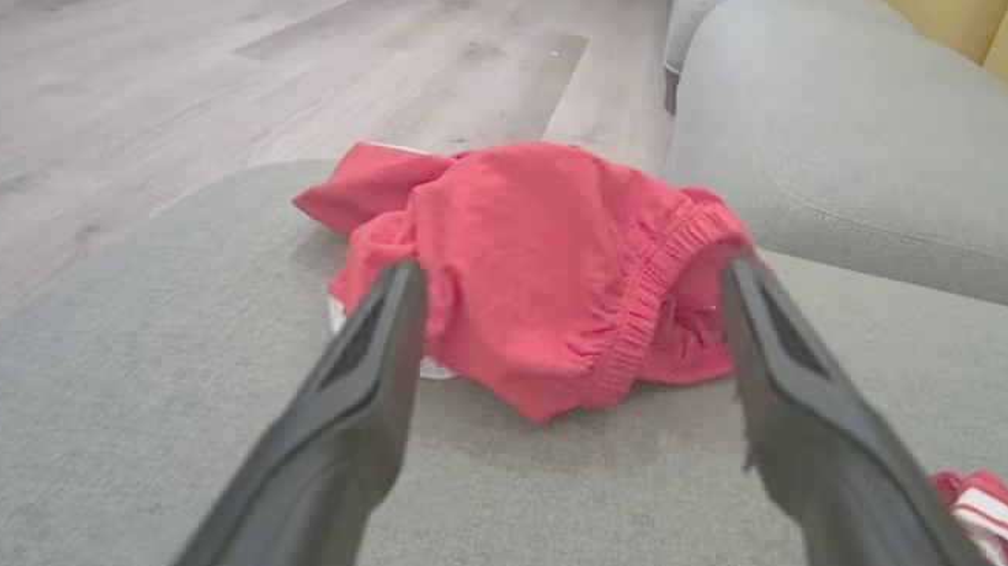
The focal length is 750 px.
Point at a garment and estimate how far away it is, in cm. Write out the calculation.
Position in the image: (571, 254)
Edges: (493, 389), (537, 142)
Span in pixels = sqrt((537 - 493)^2 + (389 - 142)^2) = 251 px
Physical span: about 10.0 cm
Depth = focal length * physical span / span in pixels = 750 * 10.0 / 251 = 29.9 cm
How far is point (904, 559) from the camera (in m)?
0.062
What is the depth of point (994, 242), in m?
0.683
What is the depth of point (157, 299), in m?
0.340
